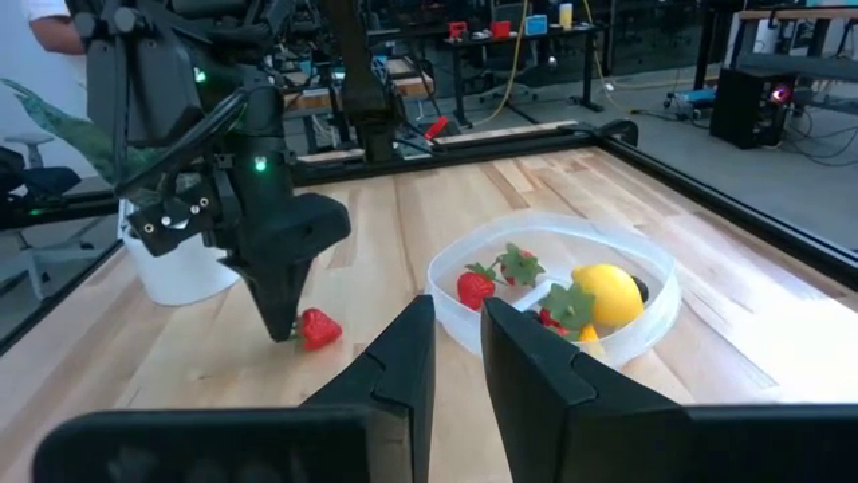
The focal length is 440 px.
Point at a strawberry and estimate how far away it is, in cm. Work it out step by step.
Pixel: (319, 329)
Edge pixels: (300, 329), (341, 329)
Size in the image = 341 − 300 = 41 px
Real size ≈ 3.2 cm
Distance = focal length × real size ÷ size in the image = 440 × 3.2 ÷ 41 = 34.3 cm
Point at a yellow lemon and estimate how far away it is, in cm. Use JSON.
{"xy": [603, 279], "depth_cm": 32.0}
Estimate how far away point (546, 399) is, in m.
0.068
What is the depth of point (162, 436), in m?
0.034
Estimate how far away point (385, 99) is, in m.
0.648
